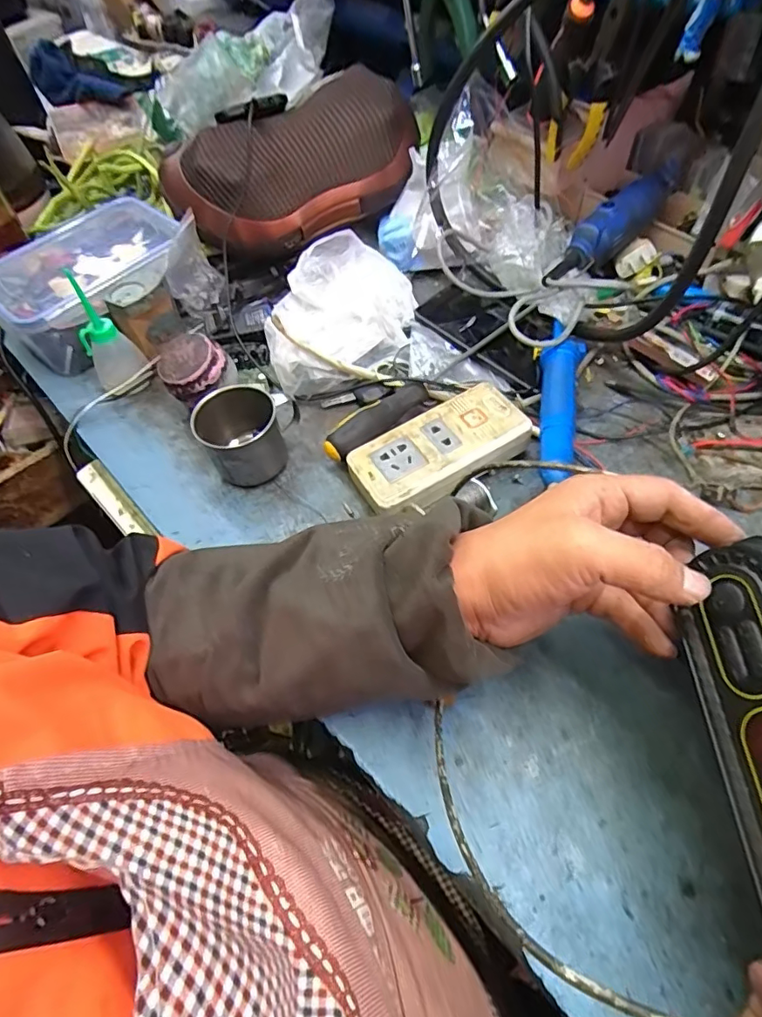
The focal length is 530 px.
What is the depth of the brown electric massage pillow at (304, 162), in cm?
59.1
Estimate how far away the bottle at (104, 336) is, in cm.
50.6
